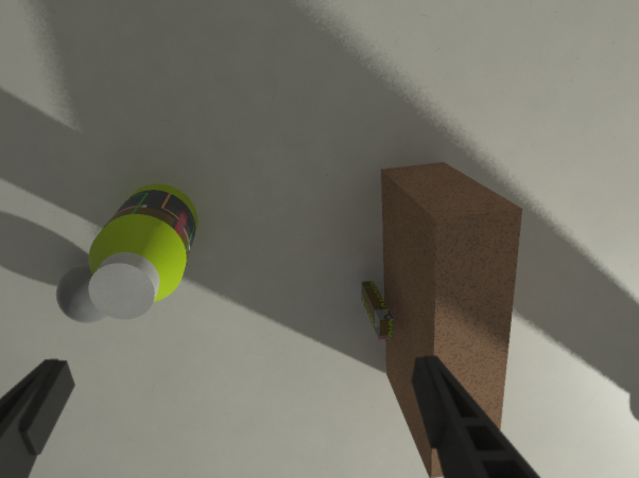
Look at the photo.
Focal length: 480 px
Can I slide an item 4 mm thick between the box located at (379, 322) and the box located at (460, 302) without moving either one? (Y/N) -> Y
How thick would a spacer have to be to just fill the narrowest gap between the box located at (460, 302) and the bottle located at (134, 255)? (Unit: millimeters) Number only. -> 127
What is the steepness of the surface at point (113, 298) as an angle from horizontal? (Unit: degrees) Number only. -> 0
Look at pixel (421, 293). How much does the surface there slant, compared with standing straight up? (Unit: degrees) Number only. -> 0
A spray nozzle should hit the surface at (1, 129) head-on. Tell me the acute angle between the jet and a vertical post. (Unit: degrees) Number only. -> 0
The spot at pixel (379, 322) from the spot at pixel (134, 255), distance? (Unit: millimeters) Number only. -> 157
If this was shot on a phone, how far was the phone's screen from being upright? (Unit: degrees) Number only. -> 67
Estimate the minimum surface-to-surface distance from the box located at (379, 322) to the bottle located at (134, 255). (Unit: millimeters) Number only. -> 125
